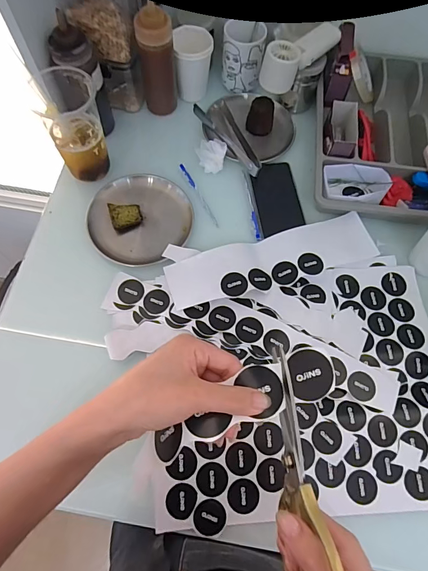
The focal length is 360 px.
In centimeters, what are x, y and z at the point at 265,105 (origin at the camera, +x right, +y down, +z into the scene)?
(8.9, -31.2, 62.3)

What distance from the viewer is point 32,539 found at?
1053 millimetres

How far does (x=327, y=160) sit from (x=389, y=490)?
47.6cm

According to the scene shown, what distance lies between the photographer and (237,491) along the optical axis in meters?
0.44

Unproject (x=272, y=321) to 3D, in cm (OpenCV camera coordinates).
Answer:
(8.3, 5.1, 50.7)

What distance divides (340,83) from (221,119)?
22.0 cm

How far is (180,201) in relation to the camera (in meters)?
0.57

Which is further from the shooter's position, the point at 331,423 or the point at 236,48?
the point at 236,48

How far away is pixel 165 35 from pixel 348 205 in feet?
1.26

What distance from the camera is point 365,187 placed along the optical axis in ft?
1.94

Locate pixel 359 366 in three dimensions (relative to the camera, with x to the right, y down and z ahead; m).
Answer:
(0.199, 0.111, 0.491)

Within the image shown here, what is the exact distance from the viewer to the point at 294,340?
50.2 centimetres

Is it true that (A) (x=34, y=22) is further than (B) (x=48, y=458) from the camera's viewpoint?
Yes

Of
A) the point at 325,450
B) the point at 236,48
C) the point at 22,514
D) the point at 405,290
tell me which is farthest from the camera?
the point at 236,48

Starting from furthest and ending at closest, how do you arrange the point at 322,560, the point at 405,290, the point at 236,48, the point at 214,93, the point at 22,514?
the point at 214,93
the point at 236,48
the point at 405,290
the point at 22,514
the point at 322,560

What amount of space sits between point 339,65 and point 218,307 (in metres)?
0.47

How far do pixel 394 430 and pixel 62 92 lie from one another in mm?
675

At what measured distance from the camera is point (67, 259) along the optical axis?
0.60 meters

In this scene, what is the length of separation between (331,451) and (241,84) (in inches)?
24.48

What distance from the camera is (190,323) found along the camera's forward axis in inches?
20.16

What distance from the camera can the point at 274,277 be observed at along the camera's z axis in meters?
0.53

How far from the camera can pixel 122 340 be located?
0.49m

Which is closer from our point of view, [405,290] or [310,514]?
[310,514]
